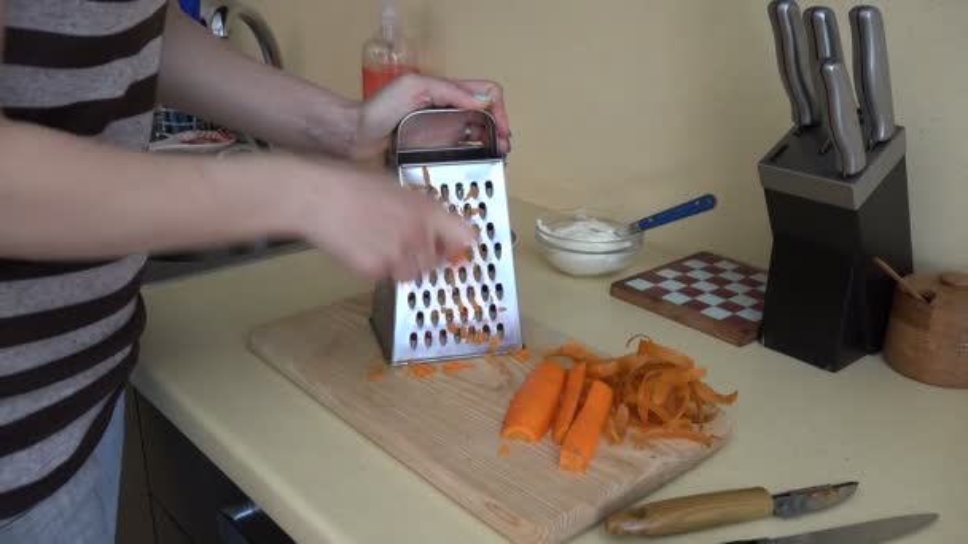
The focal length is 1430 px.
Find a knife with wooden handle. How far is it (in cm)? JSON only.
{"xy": [723, 508], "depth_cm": 105.9}
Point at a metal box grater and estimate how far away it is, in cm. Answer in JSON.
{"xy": [470, 283], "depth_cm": 128.9}
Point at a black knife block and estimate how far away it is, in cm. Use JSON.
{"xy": [833, 248], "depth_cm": 125.0}
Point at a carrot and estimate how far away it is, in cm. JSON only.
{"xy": [586, 430], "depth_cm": 113.4}
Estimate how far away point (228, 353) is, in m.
1.315
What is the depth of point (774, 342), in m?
1.322
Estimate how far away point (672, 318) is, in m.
1.394
